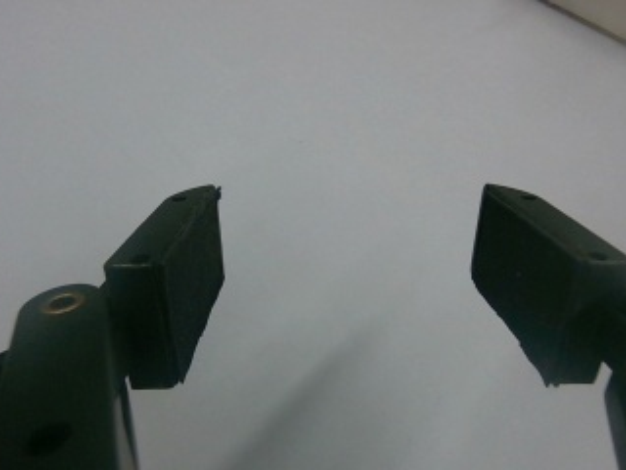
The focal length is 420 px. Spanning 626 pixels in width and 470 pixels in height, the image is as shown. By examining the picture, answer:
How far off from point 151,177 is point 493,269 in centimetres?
15.2

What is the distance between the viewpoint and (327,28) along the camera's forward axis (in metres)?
0.292

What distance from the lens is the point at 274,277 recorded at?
16.8cm

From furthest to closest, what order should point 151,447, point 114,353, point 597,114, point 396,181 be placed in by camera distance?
point 597,114 → point 396,181 → point 151,447 → point 114,353

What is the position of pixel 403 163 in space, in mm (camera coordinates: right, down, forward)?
(47, -37, 218)

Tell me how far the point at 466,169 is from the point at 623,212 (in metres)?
0.085

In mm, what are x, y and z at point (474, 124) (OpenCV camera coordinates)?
(95, -65, 247)

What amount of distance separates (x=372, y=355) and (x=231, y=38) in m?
0.218

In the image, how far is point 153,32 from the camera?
26.3cm

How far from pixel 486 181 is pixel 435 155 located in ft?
0.096

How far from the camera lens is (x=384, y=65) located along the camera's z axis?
27.3 centimetres

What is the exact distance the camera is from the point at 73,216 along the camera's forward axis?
0.567 ft

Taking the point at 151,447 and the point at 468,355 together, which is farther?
the point at 468,355

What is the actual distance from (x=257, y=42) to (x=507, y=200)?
226 millimetres

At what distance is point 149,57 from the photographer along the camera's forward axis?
0.246 m

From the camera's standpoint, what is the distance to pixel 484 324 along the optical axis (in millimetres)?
166

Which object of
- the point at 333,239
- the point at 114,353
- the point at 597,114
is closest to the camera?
the point at 114,353

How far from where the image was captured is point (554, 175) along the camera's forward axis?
22.8cm

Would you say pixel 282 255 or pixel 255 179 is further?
pixel 255 179

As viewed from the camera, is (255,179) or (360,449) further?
(255,179)

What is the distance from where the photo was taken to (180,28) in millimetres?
269

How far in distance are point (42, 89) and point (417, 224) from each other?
0.659 feet

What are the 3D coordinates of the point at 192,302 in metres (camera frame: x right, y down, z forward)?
(-0.024, 0.014, 0.087)
